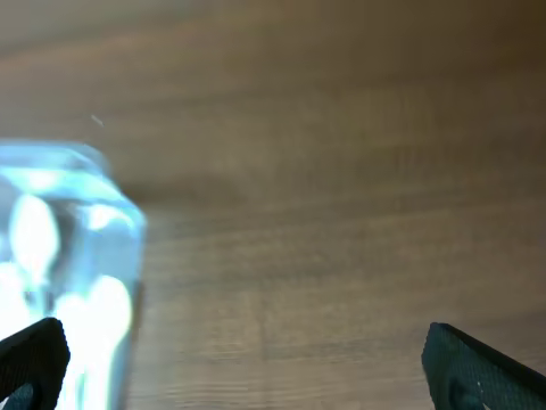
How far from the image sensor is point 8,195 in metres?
0.325

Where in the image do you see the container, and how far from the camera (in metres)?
(22, 268), 0.304 metres

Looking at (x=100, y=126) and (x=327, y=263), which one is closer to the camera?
(x=327, y=263)

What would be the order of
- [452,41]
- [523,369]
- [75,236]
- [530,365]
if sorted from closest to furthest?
[523,369], [530,365], [75,236], [452,41]

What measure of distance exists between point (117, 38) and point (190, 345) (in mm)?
318

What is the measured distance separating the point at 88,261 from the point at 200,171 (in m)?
0.124

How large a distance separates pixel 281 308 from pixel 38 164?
260 mm

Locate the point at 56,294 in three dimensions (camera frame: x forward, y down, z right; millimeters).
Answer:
(296, 75, -182)

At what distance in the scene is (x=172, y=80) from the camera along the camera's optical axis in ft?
1.177

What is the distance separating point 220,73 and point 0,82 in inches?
9.37

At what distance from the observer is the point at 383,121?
0.336m

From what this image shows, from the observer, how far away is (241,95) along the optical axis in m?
0.351

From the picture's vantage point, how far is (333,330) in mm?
284

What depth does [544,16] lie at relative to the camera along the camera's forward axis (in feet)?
1.189

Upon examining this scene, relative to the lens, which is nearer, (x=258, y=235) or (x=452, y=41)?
(x=258, y=235)

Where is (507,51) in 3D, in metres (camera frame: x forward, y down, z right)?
(0.353, -0.141, 0.215)

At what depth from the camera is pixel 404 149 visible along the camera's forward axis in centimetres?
32.7

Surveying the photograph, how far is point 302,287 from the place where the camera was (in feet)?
0.966
